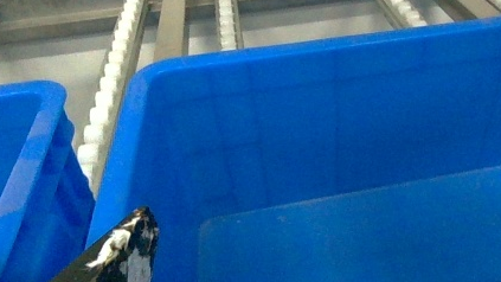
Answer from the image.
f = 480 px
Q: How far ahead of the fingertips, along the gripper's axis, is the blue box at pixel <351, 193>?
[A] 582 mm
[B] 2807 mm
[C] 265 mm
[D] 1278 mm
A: C
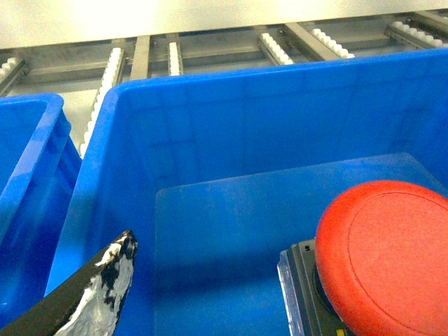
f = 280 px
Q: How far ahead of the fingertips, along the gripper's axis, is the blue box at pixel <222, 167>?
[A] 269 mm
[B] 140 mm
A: A
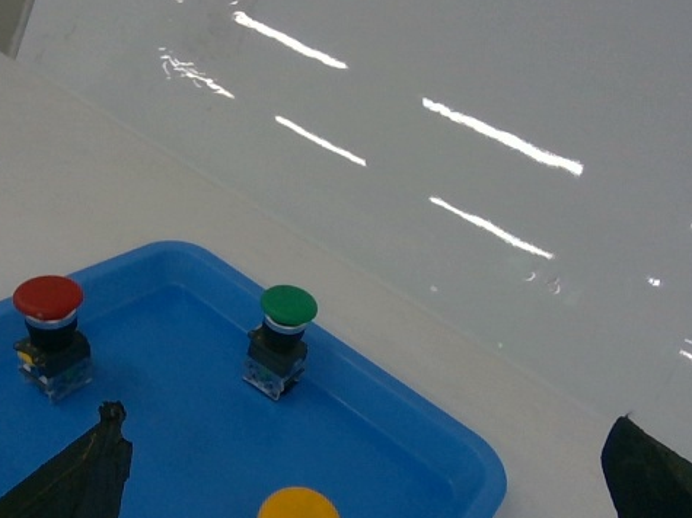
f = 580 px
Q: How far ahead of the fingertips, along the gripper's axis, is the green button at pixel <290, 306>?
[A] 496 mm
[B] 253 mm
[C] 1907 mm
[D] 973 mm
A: B
